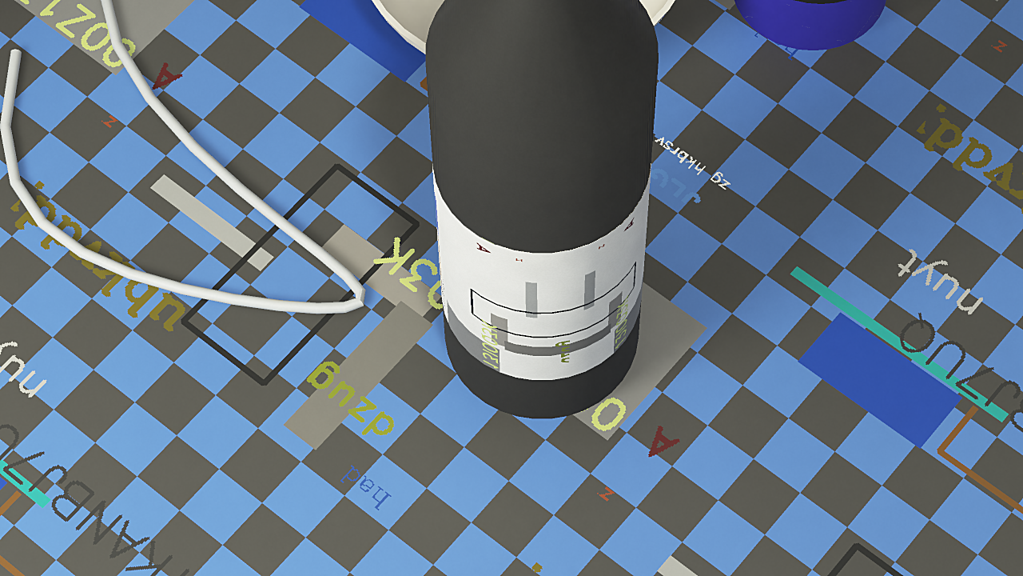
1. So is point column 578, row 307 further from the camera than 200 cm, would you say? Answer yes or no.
No.
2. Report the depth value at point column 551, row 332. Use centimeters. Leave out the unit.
111.8
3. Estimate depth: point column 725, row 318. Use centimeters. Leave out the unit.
121.6
